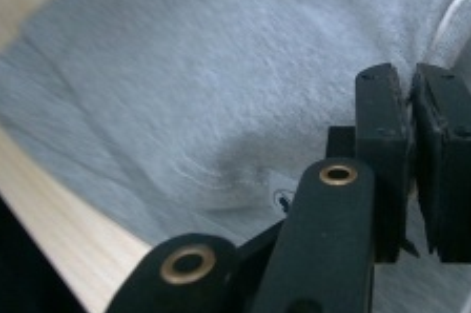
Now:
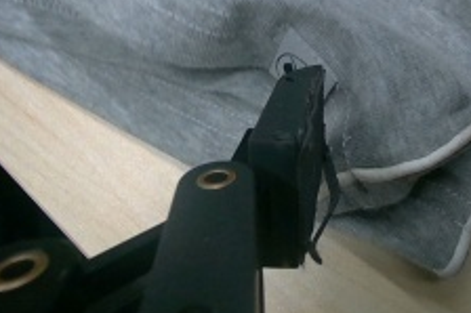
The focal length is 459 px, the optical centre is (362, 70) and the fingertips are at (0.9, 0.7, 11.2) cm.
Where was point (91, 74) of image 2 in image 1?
[148, 210]
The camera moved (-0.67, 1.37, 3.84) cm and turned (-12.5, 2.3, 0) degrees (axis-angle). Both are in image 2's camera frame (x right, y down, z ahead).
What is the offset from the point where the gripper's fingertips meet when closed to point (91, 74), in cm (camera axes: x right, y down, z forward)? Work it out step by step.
In image 1: (148, 210)
Lens distortion: small
Corrected for the turn = (148, 210) rotated by (12.5, -2.3, 0) degrees = (135, 107)
Shift in x = 135 - 91 = 44 px
Pixels from centre = 135 - 362 = -227 px
Depth = (focal length * move right - pixels from centre * move ahead) / shift = (459 * (-0.67) - (-227) * 3.84) / 44 = (-307.53 - (-871.68)) / 44 = 564.15 / 44 = 12.8 cm
Right of the camera = (x - centre x) * depth / focal length = (91 - 362) * 12.8 / 459 = -7.6 cm
Down from the camera = (y - centre y) * depth / focal length = (74 - 70) * 12.8 / 459 = 0.1 cm
From the fingertips = (right, down, depth) - fingertips = (-7.6, 0.1, 12.8) - (0.9, 0.7, 11.2) = (-8.5, -0.6, 1.6) cm
Would the fingertips close on that exact spot? no
